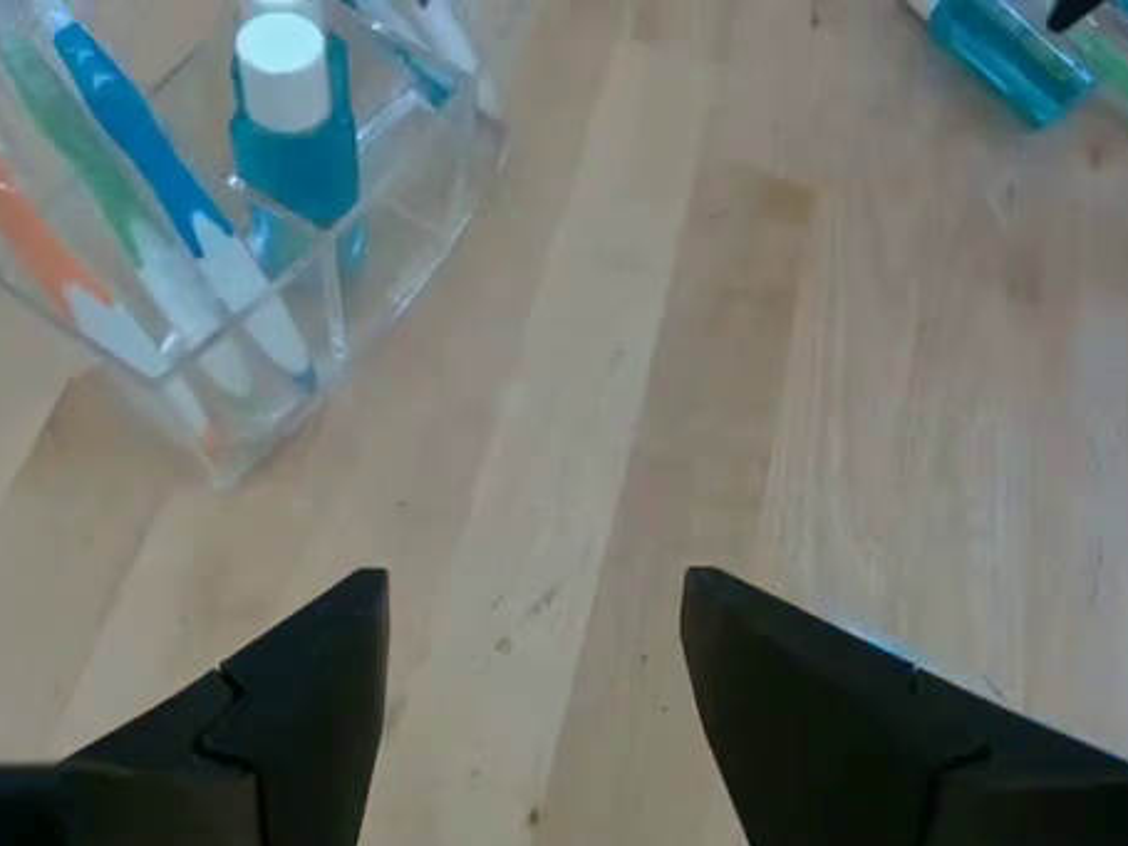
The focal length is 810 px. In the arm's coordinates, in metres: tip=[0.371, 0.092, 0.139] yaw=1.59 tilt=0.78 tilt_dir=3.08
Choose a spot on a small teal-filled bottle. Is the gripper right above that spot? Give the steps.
Small teal-filled bottle: pixel (1042, 83)
Spot straight below the gripper: (454, 715)
Offset right in the image ≈ 0.241 m
Offset up in the image ≈ 0.249 m
Image right, in the arm's axes = (cos(yaw), sin(yaw)) = (cos(1.59), sin(1.59)) = (-0.019, 1.000)
Image up, in the arm's axes = (-sin(yaw), cos(yaw)) = (-1.000, -0.019)
Move = offset right × image right + offset up × image up = 0.241 × (-0.019, 1.000) + 0.249 × (-1.000, -0.019) = (-0.254, 0.236) m
New position = tip + move = (0.371, 0.092) + (-0.254, 0.236) = (0.117, 0.328) m
Length of the move = √((-0.254)² + 0.236²) = 0.347 m
Lined up (within 0.02 m)? 0.347 ≥ 0.02, so no
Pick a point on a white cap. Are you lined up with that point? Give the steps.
White cap: pixel (283, 63)
Spot straight below the gripper: (454, 715)
Offset right in the image ≈ -0.051 m
Offset up in the image ≈ 0.147 m
Image right, in the arm's axes = (cos(yaw), sin(yaw)) = (cos(1.59), sin(1.59)) = (-0.019, 1.000)
Image up, in the arm's axes = (-sin(yaw), cos(yaw)) = (-1.000, -0.019)
Move = offset right × image right + offset up × image up = -0.051 × (-0.019, 1.000) + 0.147 × (-1.000, -0.019) = (-0.146, -0.054) m
New position = tip + move = (0.371, 0.092) + (-0.146, -0.054) = (0.225, 0.038) m
Length of the move = √((-0.146)² + (-0.054)²) = 0.156 m
Lined up (within 0.02 m)? 0.156 ≥ 0.02, so no
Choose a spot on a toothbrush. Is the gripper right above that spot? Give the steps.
Toothbrush: pixel (112, 97)
Spot straight below the gripper: (454, 715)
Offset right in the image ≈ -0.090 m
Offset up in the image ≈ 0.127 m
Image right, in the arm's axes = (cos(yaw), sin(yaw)) = (cos(1.59), sin(1.59)) = (-0.019, 1.000)
Image up, in the arm's axes = (-sin(yaw), cos(yaw)) = (-1.000, -0.019)
Move = offset right × image right + offset up × image up = -0.090 × (-0.019, 1.000) + 0.127 × (-1.000, -0.019) = (-0.125, -0.092) m
New position = tip + move = (0.371, 0.092) + (-0.125, -0.092) = (0.246, 0.000) m
Length of the move = √((-0.125)² + (-0.092)²) = 0.155 m
Lined up (within 0.02 m)? 0.155 ≥ 0.02, so no
